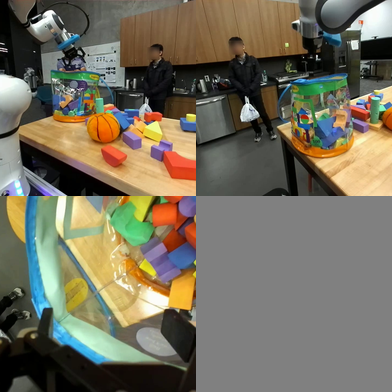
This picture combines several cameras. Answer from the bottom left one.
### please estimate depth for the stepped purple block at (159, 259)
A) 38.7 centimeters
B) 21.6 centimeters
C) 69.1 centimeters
A)

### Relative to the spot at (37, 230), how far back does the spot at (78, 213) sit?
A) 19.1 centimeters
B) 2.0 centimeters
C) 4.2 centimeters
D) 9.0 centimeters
C)

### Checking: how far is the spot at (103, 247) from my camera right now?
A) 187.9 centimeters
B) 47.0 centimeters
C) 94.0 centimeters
B)

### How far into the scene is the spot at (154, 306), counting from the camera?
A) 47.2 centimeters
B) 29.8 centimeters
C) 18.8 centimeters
A)

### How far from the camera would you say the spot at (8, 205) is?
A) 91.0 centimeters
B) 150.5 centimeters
A)

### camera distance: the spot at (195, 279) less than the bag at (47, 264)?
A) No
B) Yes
A)

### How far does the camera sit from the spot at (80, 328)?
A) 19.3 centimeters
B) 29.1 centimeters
B)

